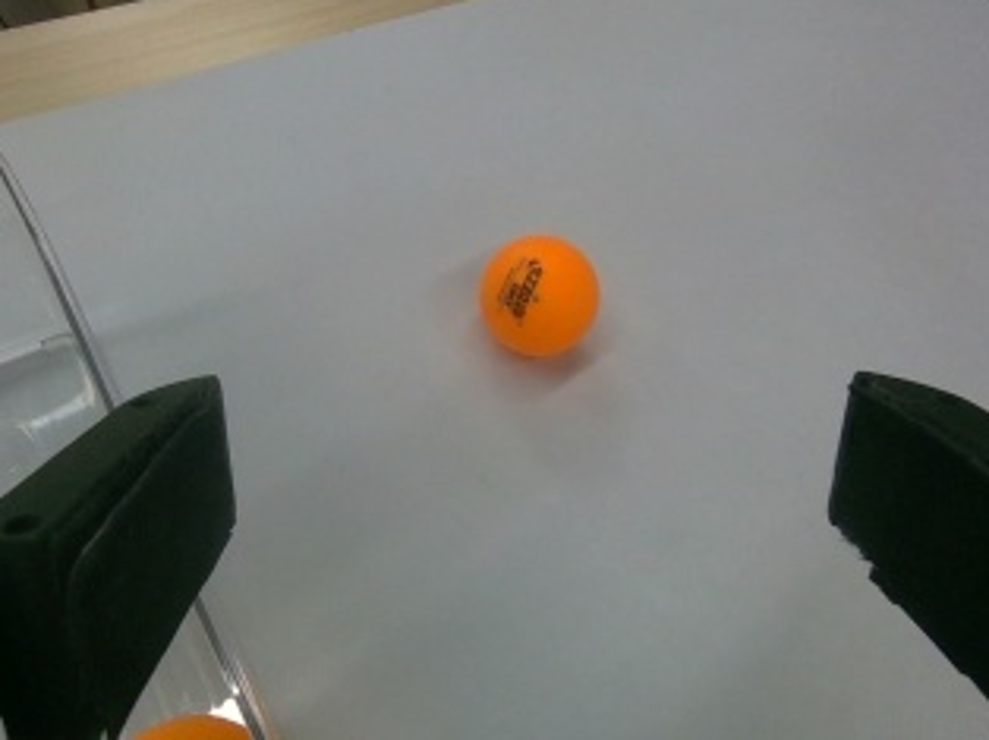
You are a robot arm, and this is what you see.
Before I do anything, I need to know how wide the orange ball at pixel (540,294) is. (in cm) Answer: 4 centimetres
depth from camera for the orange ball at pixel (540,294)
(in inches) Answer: 8 inches
